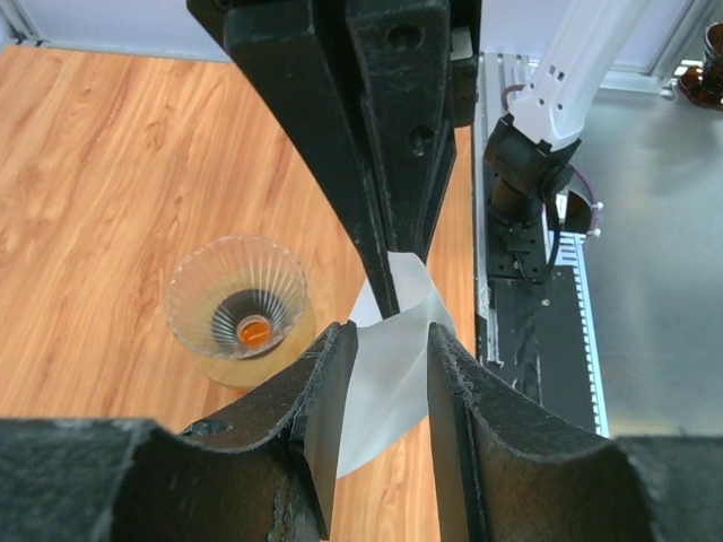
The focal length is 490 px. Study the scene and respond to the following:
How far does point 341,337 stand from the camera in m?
0.131

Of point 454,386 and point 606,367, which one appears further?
point 606,367

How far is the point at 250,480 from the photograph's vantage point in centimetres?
4.5

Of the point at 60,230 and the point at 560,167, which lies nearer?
the point at 560,167

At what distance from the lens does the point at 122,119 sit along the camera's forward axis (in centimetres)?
69.7

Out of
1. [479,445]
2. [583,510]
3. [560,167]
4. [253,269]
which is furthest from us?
[560,167]

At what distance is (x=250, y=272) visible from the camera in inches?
15.10

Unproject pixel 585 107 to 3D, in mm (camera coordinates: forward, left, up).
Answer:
(451, -213, 155)

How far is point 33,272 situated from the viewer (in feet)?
1.881

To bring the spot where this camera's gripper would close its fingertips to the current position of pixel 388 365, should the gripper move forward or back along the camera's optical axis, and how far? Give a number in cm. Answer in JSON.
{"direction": "forward", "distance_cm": 3.0}

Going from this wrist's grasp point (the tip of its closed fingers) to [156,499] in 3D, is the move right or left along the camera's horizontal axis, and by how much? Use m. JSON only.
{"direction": "left", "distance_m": 0.022}

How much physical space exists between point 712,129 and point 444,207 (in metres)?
0.439

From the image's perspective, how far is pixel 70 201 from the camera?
24.59 inches

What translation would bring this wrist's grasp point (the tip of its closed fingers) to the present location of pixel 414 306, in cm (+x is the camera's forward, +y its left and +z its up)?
(2.5, -1.1, 0.6)

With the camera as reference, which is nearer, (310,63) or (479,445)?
(479,445)

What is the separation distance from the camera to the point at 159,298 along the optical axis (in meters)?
0.556

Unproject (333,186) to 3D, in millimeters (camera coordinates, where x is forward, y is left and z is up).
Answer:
(152, 8, 26)

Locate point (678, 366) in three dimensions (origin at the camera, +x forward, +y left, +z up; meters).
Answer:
(0.508, -0.345, -0.104)

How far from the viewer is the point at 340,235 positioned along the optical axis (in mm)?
598

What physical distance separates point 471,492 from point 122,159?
70.0 cm

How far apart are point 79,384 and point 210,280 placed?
24.5 cm

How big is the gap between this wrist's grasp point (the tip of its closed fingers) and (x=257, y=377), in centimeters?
24.2

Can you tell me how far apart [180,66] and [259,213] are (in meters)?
0.313

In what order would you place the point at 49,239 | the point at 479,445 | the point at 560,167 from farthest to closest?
1. the point at 49,239
2. the point at 560,167
3. the point at 479,445

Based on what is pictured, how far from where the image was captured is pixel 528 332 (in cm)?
52.9

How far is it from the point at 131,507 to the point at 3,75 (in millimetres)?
923

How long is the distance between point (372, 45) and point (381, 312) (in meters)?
0.098
